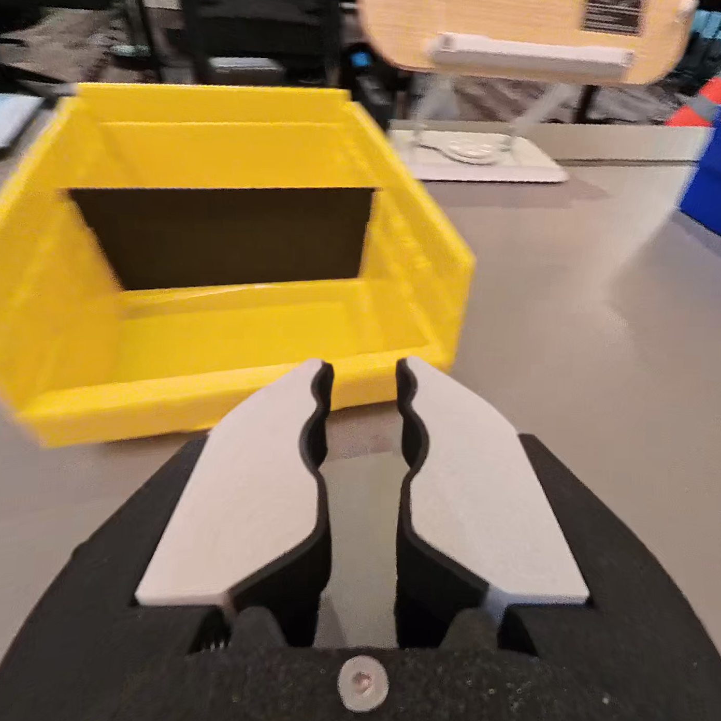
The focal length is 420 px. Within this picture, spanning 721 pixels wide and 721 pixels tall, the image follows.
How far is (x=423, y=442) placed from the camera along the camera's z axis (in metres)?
0.091

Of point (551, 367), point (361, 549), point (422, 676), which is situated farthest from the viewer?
point (551, 367)

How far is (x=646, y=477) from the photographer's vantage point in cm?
23.5

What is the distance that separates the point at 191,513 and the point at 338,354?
0.221m

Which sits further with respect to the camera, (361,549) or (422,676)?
(361,549)

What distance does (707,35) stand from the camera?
4.246m

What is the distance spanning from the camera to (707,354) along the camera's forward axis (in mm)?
321

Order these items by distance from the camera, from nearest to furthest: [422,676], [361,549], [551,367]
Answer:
1. [422,676]
2. [361,549]
3. [551,367]

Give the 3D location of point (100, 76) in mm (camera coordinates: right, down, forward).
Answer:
(-1586, -1709, 2748)

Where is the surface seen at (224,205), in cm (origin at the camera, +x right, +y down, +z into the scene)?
(-9.0, -10.1, 28.9)

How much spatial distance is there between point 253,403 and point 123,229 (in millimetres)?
243

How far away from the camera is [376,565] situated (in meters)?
0.192

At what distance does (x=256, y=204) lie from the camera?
11.56 inches

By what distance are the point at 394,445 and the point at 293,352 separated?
0.321ft

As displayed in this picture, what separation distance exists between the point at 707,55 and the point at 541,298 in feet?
18.546

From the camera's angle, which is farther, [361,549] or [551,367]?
[551,367]

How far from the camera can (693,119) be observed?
177.0 cm

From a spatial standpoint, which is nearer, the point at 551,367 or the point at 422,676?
the point at 422,676

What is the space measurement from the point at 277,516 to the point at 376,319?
0.826 feet

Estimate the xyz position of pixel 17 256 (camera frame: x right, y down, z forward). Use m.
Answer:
(-0.160, -0.047, 0.203)

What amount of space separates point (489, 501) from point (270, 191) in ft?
0.879

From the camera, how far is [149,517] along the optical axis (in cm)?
7.3

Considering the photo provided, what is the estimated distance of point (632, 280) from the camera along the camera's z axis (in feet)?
1.282
